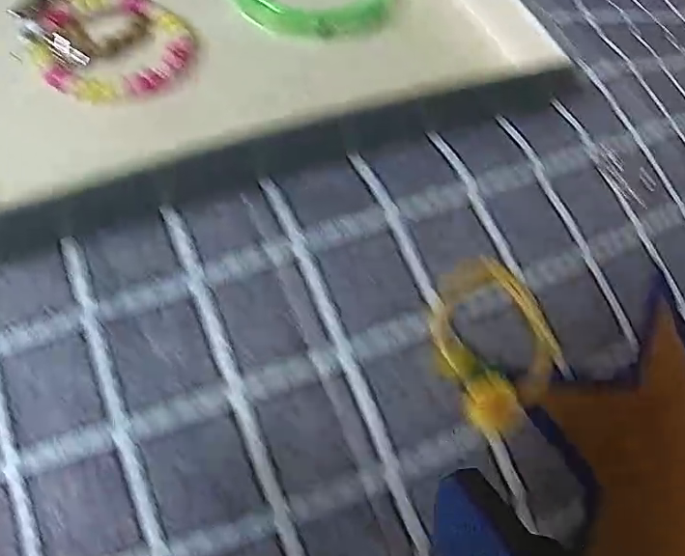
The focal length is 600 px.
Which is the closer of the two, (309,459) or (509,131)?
(309,459)

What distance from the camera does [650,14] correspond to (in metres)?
0.349

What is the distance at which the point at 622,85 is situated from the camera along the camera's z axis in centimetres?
29.7

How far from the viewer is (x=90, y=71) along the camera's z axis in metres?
0.233

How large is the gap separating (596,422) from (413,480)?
78mm

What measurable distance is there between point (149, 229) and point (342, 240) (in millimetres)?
71

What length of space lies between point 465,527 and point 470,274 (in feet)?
0.439

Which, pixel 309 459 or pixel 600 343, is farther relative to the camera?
pixel 600 343

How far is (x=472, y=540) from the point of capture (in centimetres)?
9.5

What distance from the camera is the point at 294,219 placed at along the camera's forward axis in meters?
0.220

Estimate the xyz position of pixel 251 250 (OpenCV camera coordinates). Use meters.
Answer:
(-0.032, -0.010, 0.211)

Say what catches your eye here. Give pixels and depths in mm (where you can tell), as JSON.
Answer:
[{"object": "pink-and-yellow bead bracelet", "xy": [118, 53]}, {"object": "cream tray", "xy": [233, 179], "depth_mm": 213}, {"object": "yellow bracelet", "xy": [489, 330]}]

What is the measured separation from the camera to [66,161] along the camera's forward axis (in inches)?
8.36

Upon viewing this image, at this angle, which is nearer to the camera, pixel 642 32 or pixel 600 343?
pixel 600 343

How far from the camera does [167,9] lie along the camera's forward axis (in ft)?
0.847

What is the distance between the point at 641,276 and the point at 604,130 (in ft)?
0.260

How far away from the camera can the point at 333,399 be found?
0.632 feet

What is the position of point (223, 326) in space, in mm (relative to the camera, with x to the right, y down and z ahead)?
(-40, 16, 197)
